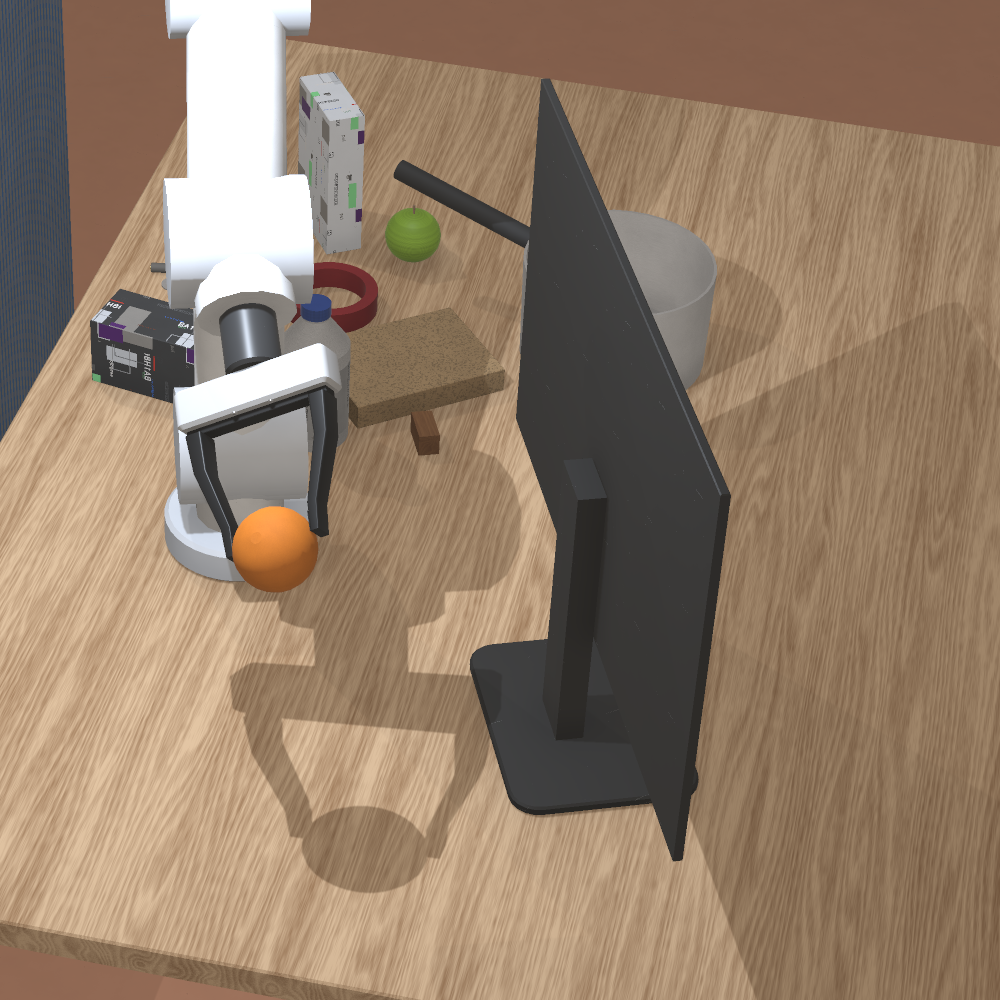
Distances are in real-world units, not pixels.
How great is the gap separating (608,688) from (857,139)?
1058mm

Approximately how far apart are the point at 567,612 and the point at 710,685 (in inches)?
9.18

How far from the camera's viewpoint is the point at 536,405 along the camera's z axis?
8.781 feet

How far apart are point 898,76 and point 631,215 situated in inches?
85.44

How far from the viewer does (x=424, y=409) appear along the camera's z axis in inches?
117.28

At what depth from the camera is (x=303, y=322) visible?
285.1cm

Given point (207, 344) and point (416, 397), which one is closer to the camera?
point (207, 344)

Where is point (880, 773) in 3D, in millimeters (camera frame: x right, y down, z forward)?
(337, 242, 2592)

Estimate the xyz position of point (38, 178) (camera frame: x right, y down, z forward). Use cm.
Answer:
(-57.4, -40.0, 364.0)

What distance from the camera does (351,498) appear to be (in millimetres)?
2861

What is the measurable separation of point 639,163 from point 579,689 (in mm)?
1004

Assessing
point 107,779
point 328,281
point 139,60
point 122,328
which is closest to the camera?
point 107,779

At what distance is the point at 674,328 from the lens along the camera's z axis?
116.57 inches

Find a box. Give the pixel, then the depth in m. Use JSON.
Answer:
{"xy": [143, 345], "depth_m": 2.936}

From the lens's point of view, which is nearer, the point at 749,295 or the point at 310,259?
the point at 310,259

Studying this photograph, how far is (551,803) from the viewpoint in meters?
2.524

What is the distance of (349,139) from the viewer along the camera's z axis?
3.119 metres

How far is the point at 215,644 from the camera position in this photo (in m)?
2.678
